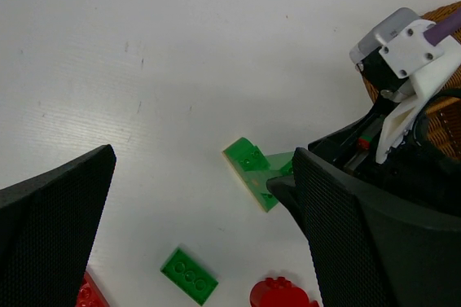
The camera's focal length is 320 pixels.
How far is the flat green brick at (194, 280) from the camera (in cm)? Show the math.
Real span ~ 6.4 cm
Edge pixels: (168, 258), (210, 293)
Span in the image = sqrt((210 - 168)**2 + (293 - 258)**2) = 55 px
Depth = focal length * real span / span in the image = 320 * 6.4 / 55 = 37.2 cm
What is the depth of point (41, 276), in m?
0.089
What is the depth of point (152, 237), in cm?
37.0
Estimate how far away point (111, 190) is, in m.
0.369
